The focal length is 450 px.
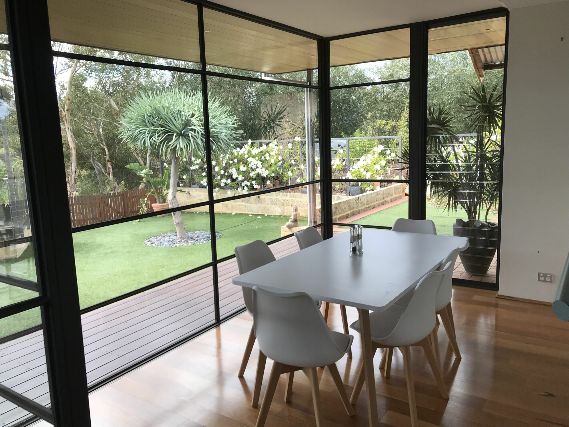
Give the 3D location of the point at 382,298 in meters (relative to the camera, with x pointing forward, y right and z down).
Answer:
(2.39, 0.52, 0.45)

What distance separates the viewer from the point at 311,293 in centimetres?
254

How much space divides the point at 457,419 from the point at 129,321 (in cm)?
244

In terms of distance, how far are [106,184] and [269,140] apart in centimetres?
213

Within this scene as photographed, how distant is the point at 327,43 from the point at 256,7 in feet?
5.50

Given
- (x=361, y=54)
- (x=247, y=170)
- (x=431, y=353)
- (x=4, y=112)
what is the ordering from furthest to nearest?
1. (x=361, y=54)
2. (x=247, y=170)
3. (x=431, y=353)
4. (x=4, y=112)

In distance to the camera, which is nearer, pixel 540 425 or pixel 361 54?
pixel 540 425

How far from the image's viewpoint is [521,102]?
173 inches

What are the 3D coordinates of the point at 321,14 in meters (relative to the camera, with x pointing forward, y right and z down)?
(4.57, 0.37, -2.01)

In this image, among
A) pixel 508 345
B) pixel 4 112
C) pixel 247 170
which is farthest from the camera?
pixel 247 170

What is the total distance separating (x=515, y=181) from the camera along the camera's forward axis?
4.52 metres

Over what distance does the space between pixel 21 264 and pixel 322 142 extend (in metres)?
4.15

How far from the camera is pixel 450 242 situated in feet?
11.8

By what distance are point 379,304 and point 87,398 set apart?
74.2 inches

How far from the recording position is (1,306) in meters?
2.36

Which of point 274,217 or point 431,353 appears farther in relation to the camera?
point 274,217

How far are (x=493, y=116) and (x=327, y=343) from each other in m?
3.58

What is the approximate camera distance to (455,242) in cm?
358

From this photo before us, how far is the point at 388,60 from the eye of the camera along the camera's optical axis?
17.5 ft

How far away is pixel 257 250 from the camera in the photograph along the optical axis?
3465mm

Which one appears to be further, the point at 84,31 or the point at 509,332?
the point at 509,332

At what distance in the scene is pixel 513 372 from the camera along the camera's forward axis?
3205mm

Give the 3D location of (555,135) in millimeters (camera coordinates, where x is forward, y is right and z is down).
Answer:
(4273, 2555, -730)
